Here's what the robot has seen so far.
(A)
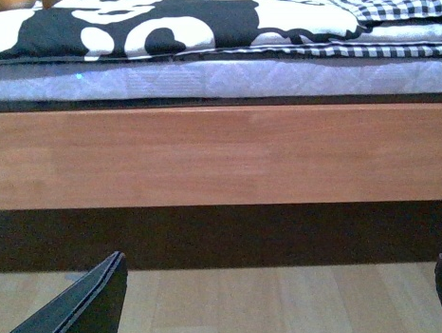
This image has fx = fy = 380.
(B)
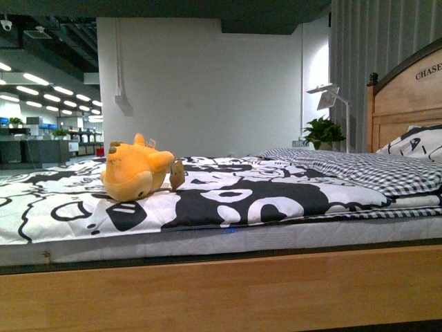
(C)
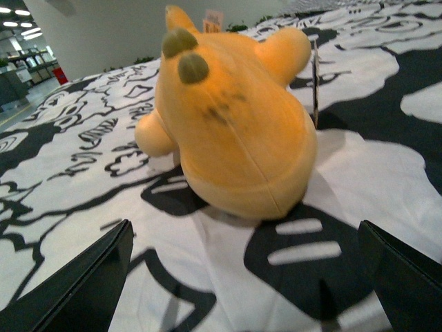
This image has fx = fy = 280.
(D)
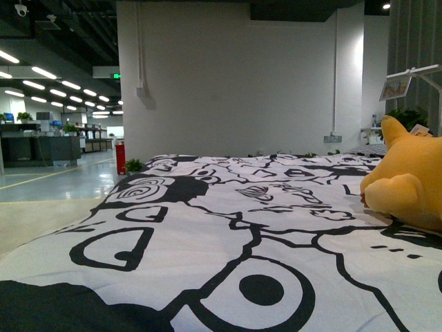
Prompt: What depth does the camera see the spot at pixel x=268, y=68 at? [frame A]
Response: 55.9 centimetres.

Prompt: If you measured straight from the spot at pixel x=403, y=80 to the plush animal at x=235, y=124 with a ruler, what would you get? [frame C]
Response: 30.2 centimetres.

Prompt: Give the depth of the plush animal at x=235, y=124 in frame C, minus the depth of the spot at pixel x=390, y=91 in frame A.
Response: -42.0 centimetres.

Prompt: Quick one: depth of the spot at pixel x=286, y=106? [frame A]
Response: 56.1 centimetres.

